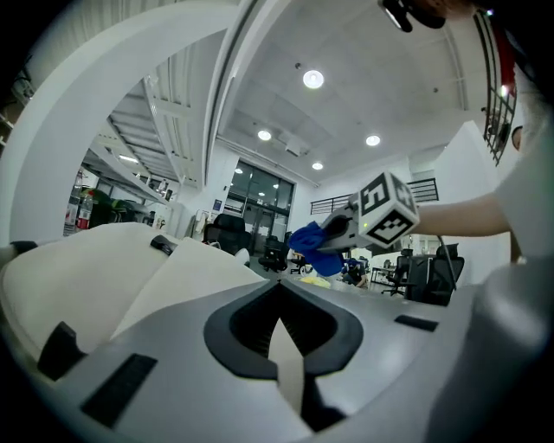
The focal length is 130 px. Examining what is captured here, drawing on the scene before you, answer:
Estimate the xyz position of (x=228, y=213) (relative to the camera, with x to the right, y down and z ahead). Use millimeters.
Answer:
(-2134, -176, 5461)

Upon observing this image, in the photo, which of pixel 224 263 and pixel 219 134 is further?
pixel 219 134

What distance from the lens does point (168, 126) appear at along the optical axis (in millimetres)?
1785

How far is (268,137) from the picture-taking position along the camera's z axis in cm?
468.9

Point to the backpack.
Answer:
[94,259]

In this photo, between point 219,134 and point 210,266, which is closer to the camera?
point 210,266

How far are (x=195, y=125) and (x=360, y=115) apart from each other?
5.174 m

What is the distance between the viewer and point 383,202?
5.42 inches

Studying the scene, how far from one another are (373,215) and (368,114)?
576.0 centimetres

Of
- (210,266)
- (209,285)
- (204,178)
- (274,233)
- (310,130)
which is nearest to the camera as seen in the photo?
(209,285)

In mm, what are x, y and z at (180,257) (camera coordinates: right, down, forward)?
(-110, 46, 125)

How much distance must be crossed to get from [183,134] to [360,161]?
6.914m

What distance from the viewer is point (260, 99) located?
385.2 centimetres

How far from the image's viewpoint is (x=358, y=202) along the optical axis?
19.3cm

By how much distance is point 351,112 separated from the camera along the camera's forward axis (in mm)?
3505

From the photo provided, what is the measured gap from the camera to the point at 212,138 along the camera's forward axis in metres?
2.237

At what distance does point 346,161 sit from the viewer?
575.7cm

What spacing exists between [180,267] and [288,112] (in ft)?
19.091

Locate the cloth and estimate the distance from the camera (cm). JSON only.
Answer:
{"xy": [314, 246], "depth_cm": 25.5}
